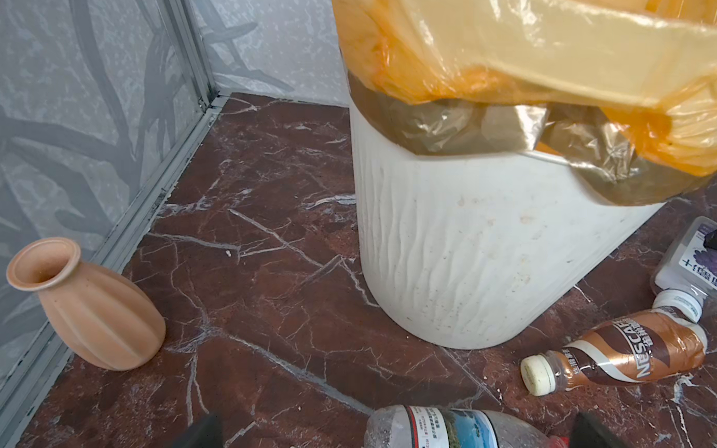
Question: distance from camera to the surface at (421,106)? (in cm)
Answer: 15.5

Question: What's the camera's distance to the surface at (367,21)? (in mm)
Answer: 153

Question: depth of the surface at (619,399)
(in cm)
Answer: 31.1

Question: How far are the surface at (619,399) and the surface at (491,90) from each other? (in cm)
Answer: 34.1

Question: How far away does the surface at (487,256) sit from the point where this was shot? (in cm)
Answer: 21.5

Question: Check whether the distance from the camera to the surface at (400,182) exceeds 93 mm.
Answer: Yes

